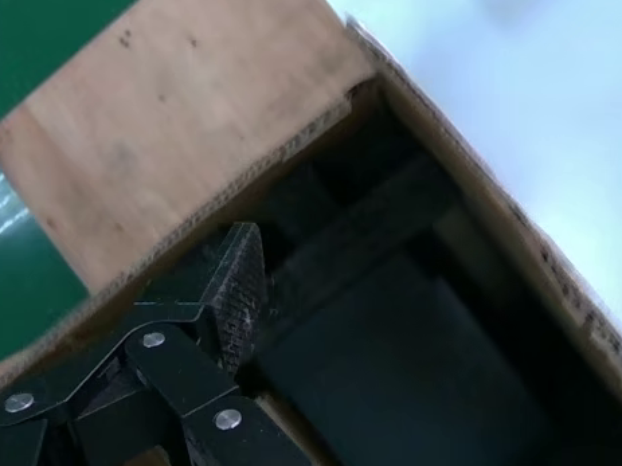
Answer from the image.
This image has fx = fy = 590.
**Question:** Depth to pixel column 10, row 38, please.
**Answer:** 53.1 centimeters or so.

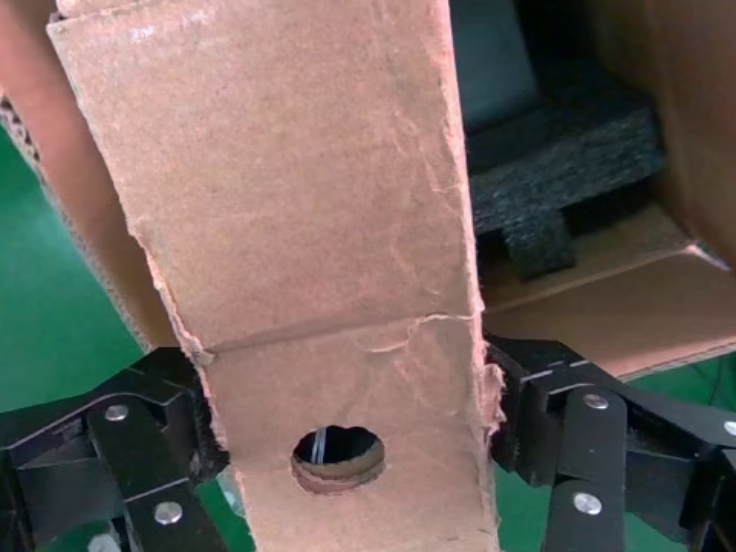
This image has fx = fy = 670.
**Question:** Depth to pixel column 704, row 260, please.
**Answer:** 36.6 centimeters or so.

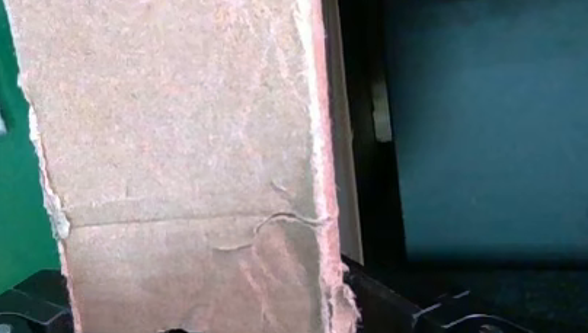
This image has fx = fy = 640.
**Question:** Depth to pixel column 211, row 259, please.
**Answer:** 12.0 centimeters or so.

